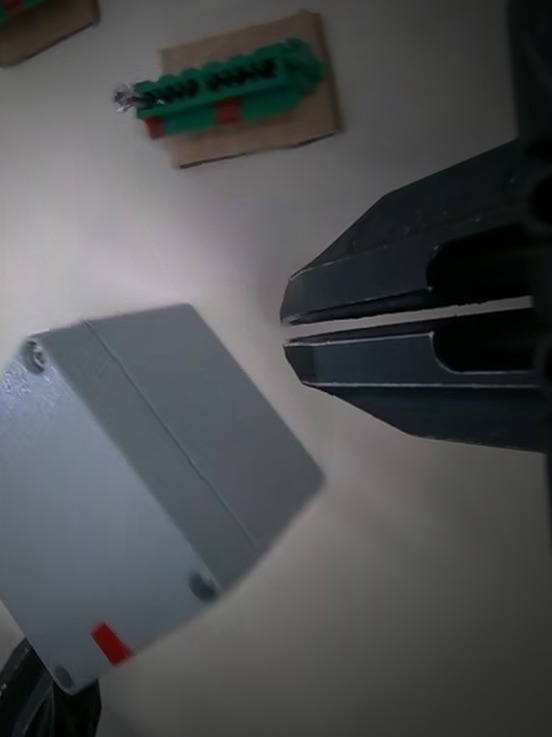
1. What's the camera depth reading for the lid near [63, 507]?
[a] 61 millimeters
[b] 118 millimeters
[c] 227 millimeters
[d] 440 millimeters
b
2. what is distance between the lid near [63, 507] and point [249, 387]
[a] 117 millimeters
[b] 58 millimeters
b
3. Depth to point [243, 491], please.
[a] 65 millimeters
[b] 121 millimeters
b
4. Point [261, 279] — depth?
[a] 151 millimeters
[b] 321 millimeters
a
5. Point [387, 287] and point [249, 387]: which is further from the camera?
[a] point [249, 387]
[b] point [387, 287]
a
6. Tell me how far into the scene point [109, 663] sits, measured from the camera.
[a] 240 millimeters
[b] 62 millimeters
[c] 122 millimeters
c
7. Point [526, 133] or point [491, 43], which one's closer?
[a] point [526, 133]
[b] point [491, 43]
a
